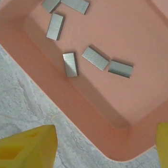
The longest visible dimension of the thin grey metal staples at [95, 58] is 2.7cm.
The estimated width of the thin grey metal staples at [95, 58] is 1.3cm.
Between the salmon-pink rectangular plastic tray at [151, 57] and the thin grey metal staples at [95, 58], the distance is 5.8cm.
